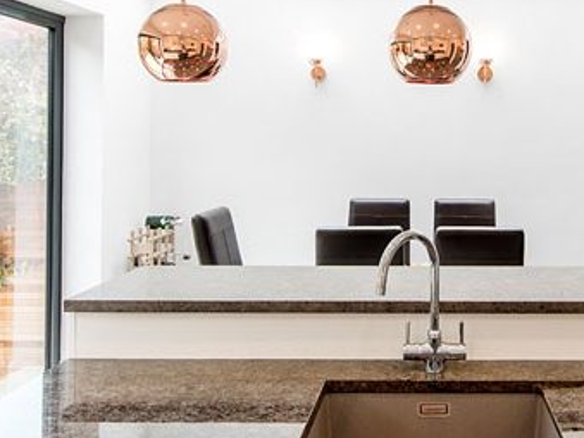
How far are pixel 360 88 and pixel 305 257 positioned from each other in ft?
4.30

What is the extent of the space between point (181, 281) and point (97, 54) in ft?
8.71

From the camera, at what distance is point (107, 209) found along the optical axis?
4745 millimetres

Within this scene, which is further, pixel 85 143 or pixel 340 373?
pixel 85 143

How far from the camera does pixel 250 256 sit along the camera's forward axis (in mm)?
5608

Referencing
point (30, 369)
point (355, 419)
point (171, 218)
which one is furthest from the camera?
point (171, 218)

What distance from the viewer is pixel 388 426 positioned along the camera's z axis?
5.89ft

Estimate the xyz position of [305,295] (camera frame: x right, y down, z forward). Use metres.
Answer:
(0.05, 0.20, 2.01)

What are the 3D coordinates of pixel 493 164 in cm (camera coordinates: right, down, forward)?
(147, -39, 517)

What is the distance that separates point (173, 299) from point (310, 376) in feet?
1.40

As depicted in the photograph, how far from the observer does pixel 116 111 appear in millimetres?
4847

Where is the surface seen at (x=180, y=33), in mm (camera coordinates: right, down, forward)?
(-316, -544, 2181)

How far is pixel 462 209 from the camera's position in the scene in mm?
4798

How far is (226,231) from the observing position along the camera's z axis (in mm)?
4011

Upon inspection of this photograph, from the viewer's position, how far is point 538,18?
16.3 ft

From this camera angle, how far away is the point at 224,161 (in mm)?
5567

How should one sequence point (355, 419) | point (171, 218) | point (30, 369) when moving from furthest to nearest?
point (171, 218), point (30, 369), point (355, 419)

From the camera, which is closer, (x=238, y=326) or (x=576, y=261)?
(x=238, y=326)

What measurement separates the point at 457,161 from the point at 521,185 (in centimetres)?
50

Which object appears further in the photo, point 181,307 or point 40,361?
point 40,361

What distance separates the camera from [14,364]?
4403 mm

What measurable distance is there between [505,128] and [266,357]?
366 cm

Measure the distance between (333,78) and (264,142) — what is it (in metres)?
0.69
